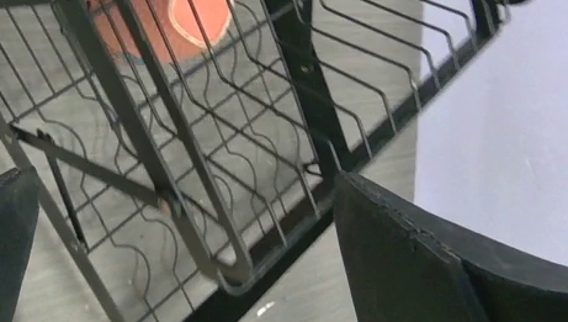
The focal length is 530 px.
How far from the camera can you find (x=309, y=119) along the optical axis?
1.874 feet

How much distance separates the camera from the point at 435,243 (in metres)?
0.10

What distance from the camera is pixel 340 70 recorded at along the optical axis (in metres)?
0.64

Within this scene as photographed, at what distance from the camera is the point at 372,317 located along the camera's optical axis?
12.6cm

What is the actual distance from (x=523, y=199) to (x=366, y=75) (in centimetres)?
25.0

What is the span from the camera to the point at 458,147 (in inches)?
30.41

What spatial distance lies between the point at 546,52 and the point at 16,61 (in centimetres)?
60.1

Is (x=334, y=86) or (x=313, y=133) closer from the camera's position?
(x=313, y=133)

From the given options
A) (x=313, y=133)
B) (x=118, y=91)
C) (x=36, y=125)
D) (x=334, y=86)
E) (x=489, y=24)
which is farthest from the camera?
(x=334, y=86)

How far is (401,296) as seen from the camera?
0.360ft

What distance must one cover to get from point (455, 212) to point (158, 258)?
1.507 feet

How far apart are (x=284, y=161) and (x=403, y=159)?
24.6 cm

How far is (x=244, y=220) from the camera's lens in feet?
1.88

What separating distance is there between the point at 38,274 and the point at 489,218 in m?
0.58

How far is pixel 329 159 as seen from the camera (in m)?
0.59

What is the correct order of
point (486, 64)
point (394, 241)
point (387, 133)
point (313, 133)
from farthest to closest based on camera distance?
point (486, 64) > point (313, 133) > point (387, 133) > point (394, 241)

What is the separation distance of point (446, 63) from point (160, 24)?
177 millimetres

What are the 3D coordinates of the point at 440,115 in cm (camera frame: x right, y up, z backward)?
(21.3, 6.5, -78.2)

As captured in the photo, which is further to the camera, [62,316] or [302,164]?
[302,164]

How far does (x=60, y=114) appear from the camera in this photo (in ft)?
1.29

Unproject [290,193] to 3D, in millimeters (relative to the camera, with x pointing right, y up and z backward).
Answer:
(5, -35, -616)

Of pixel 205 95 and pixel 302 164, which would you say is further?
pixel 302 164

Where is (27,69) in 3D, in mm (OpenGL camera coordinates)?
(-191, 68, -370)
